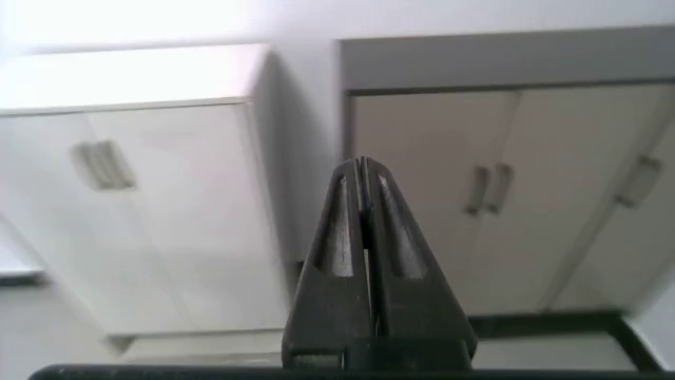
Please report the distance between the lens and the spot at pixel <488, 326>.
41.8 inches

